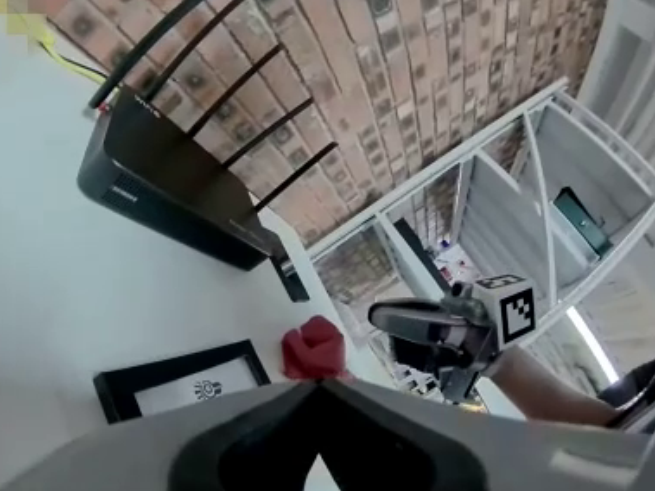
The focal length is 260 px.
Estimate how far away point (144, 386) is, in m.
0.129
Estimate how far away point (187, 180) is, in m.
0.262
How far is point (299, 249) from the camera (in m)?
0.741
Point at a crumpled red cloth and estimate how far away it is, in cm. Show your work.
Location: (315, 350)
Edges: (282, 350), (345, 346)
Size in pixels = √((345 - 282)² + (350 - 346)²) = 63 px
True size ≈ 8.3 cm
Depth = focal length × true size / size in pixels = 260 × 8.3 / 63 = 34.3 cm
